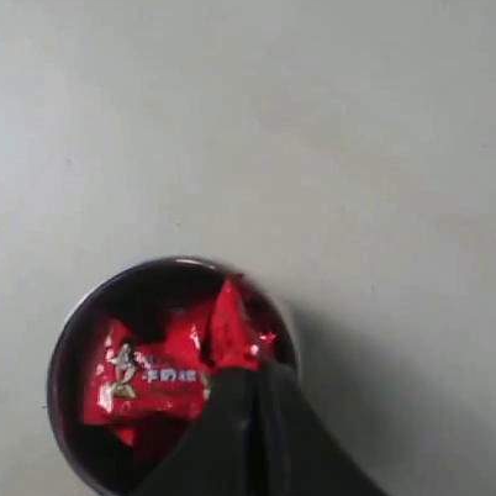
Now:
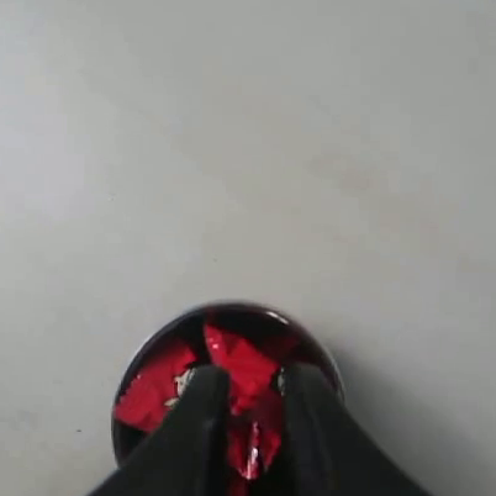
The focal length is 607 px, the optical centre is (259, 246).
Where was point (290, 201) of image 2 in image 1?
[256, 158]
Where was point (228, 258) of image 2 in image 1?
[194, 221]
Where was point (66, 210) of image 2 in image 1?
[21, 179]
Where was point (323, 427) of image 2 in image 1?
on the gripper
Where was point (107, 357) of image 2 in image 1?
hidden
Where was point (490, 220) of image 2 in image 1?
[470, 166]
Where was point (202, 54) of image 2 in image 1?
[158, 8]
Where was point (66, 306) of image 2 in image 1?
[25, 279]
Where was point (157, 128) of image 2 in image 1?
[113, 89]
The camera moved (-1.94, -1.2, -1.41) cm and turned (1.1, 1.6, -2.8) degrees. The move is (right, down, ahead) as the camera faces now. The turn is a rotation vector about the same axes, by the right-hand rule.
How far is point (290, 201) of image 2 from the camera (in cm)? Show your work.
In image 1: (256, 158)
Lens distortion: small
Corrected for the turn = (256, 158) rotated by (-1.1, -1.6, 2.8) degrees = (243, 169)
Disparity in x = 243 − 290 = -47 px
Pixels from centre = 243 − 259 = -16 px
Depth = (focal length × move right − pixels from centre × move ahead) / disparity = (607 × (-1.94) − (-16) × (-1.41)) / (-47) = (-1177.58 − 22.56) / (-47) = -1200.14 / (-47) = 25.5 cm
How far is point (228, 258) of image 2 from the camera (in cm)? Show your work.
In image 1: (194, 221)
Lens distortion: small
Corrected for the turn = (194, 221) rotated by (-1.1, -1.6, 2.8) degrees = (178, 229)
Disparity in x = 178 − 228 = -50 px
Pixels from centre = 178 − 259 = -81 px
Depth = (focal length × move right − pixels from centre × move ahead) / disparity = (607 × (-1.94) − (-81) × (-1.41)) / (-50) = (-1177.58 − 114.21) / (-50) = -1291.79 / (-50) = 25.8 cm
